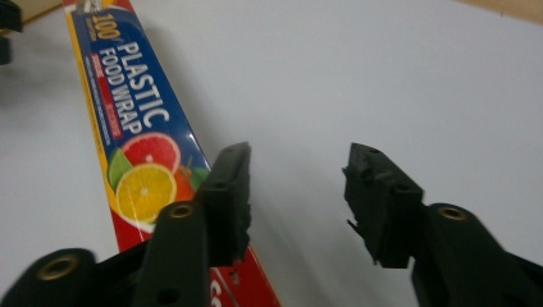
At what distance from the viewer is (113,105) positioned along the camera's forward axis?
0.164 m

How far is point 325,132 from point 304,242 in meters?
0.086

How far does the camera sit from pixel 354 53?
0.262 metres

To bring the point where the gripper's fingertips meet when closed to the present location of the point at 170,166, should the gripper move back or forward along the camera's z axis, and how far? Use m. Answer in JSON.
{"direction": "forward", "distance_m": 0.026}

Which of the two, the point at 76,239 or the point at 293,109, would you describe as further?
the point at 293,109

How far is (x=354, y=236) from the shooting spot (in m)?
0.170

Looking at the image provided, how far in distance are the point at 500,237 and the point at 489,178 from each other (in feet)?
0.133

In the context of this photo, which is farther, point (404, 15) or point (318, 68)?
point (404, 15)

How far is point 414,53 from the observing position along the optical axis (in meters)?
0.258

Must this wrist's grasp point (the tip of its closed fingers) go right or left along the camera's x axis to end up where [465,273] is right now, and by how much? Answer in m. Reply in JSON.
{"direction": "right", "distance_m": 0.027}

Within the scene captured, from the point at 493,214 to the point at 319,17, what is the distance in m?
0.239

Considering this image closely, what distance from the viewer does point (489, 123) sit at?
0.210 meters

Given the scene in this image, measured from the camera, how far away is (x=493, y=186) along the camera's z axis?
182 mm

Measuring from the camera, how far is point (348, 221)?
0.562ft

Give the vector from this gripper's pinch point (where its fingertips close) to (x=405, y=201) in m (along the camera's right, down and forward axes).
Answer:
(0.026, 0.006, -0.041)

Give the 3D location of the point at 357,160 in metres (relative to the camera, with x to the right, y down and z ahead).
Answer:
(0.030, 0.003, 0.096)

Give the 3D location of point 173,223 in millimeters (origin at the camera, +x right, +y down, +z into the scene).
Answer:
(-23, 17, 66)

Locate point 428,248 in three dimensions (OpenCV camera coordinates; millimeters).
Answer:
(38, 23, 66)

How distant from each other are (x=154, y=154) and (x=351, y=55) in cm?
20.1

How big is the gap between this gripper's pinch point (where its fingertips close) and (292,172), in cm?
8.5

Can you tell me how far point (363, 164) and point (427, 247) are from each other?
1.27 inches

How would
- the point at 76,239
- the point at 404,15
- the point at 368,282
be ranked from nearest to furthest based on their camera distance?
the point at 368,282, the point at 76,239, the point at 404,15

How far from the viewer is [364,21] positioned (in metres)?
0.289

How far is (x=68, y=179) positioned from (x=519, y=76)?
371 mm

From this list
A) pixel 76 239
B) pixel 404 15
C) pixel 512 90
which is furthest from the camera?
pixel 404 15

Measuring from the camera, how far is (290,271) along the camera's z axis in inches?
6.34

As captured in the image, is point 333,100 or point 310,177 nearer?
point 310,177
